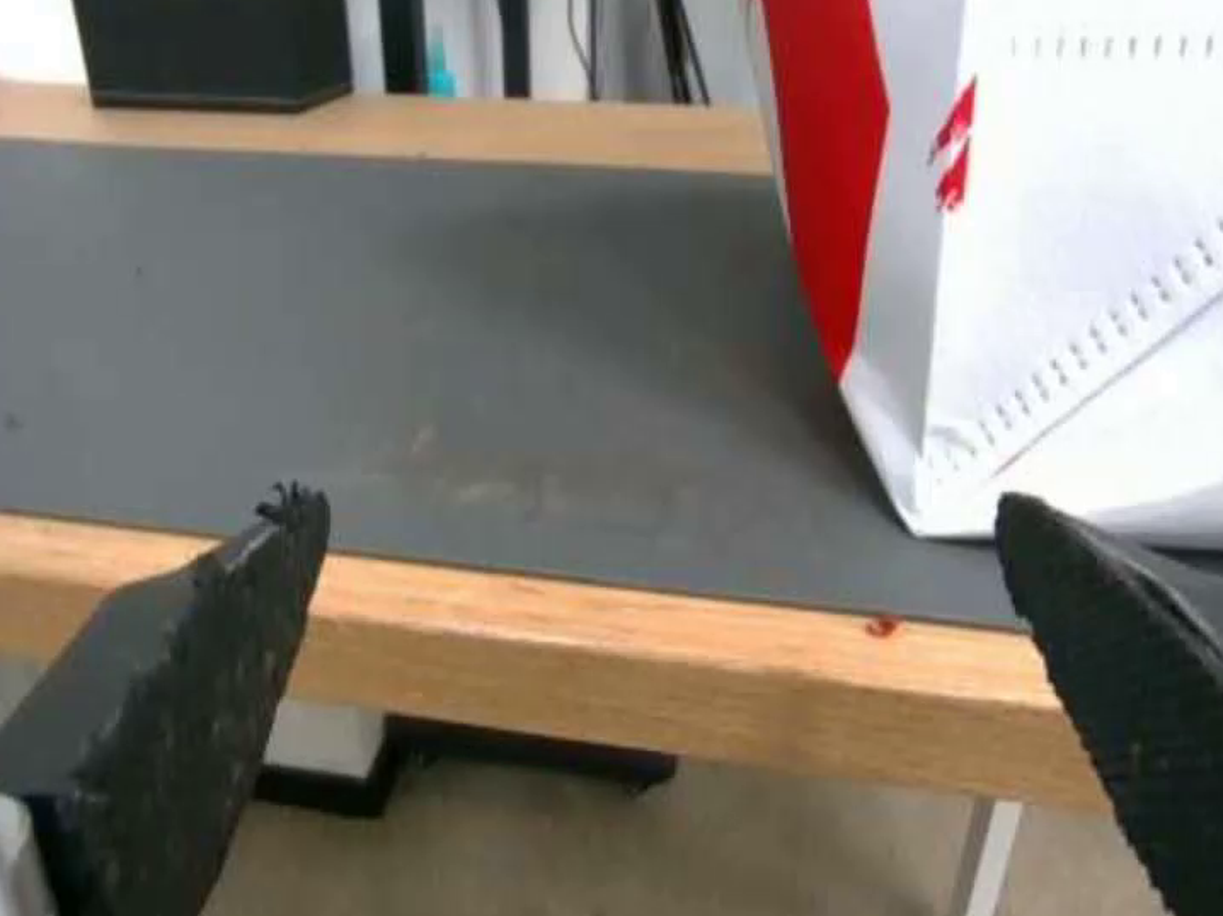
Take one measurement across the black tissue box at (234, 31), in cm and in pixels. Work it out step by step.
Real span ≈ 23.0 cm
Edges: (79, 31), (346, 31)
Apparent span = 346 - 79 = 267 px
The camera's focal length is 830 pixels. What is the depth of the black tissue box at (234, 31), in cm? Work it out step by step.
Depth = focal length * real span / apparent span = 830 * 23.0 / 267 = 71.5 cm
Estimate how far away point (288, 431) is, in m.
0.29
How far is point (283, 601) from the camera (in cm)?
11.4
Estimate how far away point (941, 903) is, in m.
1.11
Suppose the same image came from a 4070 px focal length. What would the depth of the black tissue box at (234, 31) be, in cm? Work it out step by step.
Depth = focal length * real span / apparent span = 4070 * 23.0 / 267 = 350.6 cm
